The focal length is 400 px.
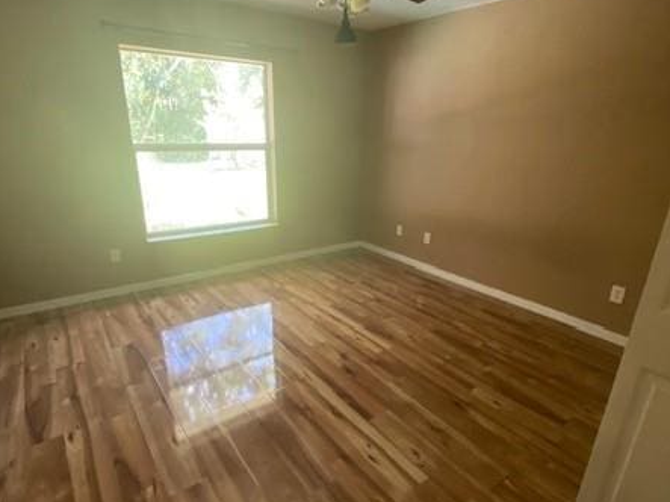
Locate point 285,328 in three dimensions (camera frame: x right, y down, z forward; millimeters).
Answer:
(-380, 597, 3019)

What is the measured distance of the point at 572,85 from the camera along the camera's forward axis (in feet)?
9.88

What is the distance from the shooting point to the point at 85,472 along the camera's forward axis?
1734 millimetres

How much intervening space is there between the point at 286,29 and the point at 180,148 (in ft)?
5.08

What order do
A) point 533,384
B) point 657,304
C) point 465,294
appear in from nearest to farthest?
point 657,304 → point 533,384 → point 465,294

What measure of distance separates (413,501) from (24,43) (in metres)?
3.72

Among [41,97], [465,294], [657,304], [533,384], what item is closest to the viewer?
[657,304]

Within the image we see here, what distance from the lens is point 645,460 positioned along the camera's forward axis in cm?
122

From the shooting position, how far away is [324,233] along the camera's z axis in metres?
4.86

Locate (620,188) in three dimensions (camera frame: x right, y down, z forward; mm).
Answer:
(1988, -428, 2828)

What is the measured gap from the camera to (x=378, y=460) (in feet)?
5.96

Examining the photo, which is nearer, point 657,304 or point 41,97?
point 657,304

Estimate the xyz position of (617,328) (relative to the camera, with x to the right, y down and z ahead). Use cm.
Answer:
(206, 57, 291)

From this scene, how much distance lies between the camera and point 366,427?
6.62 feet

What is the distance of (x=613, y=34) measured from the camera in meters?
2.76

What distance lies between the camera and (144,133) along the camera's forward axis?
3498 millimetres

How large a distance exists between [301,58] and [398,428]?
3.60 m

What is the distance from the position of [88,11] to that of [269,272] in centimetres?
258

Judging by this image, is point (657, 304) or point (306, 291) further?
point (306, 291)

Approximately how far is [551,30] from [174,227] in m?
3.56

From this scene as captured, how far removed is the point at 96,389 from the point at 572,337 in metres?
3.24

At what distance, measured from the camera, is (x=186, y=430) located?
6.51 feet

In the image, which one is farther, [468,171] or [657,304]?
[468,171]
